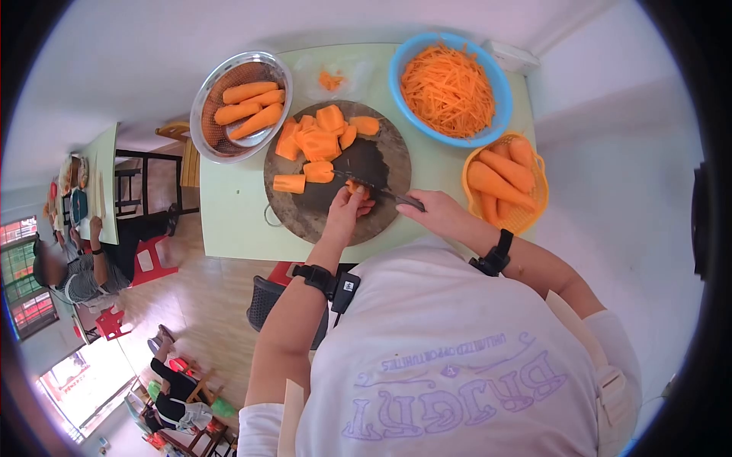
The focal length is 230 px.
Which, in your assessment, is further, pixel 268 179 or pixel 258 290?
pixel 258 290

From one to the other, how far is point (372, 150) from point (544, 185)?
443 mm

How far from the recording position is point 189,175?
1.055m

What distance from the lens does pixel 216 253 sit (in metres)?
0.657

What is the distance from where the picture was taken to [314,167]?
51.2cm

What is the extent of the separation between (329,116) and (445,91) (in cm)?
26.2

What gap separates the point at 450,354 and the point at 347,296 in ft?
0.728

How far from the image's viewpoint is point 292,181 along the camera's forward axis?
52.4 centimetres

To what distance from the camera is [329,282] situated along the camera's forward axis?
37.0cm

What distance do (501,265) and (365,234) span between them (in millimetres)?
307

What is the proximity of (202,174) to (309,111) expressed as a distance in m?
0.372

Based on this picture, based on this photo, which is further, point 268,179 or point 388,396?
point 268,179

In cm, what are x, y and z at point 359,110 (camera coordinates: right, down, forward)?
(1.3, -25.3, 49.4)

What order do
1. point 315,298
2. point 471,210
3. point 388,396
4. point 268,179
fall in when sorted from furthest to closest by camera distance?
1. point 268,179
2. point 471,210
3. point 315,298
4. point 388,396

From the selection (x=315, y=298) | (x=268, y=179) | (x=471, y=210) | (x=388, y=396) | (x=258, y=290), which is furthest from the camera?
(x=258, y=290)

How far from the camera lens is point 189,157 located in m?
1.041

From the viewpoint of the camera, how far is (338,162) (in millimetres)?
513

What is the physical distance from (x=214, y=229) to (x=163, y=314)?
1.680 meters

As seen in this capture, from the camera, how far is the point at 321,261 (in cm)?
38.0

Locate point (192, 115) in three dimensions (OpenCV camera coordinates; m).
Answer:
(-0.425, -0.279, 0.464)

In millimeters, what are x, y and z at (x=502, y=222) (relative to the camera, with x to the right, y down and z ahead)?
(386, 2, 516)

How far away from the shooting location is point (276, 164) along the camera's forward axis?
52.2cm
